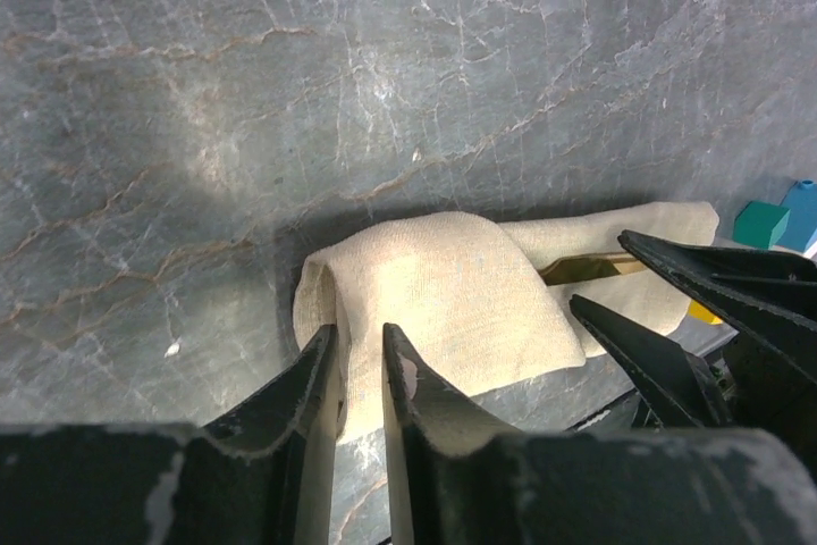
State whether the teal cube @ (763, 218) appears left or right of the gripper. The teal cube @ (763, 218)? right.
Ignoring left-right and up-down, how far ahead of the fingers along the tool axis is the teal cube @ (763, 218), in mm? Estimated 188 mm.
